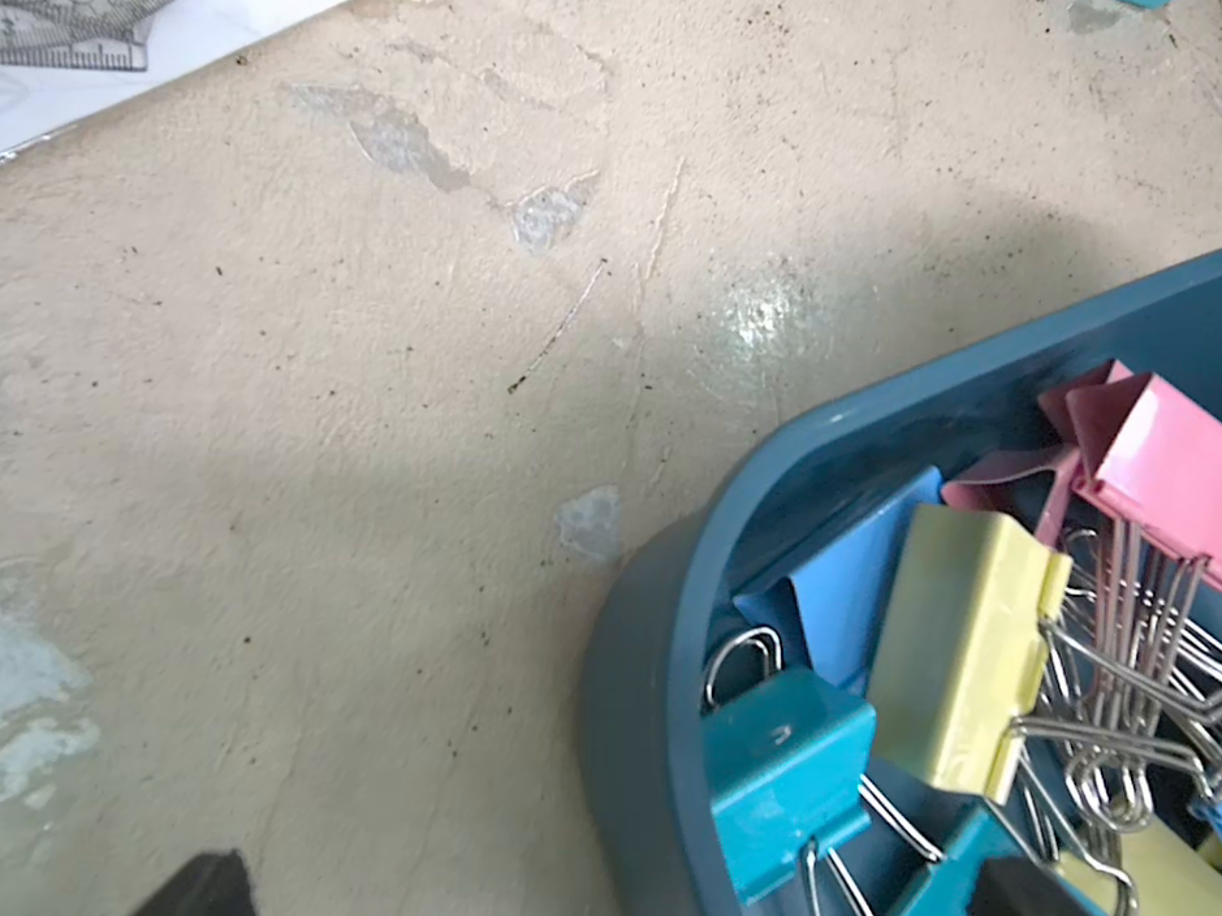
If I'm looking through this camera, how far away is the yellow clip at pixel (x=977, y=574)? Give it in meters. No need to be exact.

roughly 0.18 m

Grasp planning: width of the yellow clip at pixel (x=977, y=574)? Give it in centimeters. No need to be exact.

roughly 3 cm

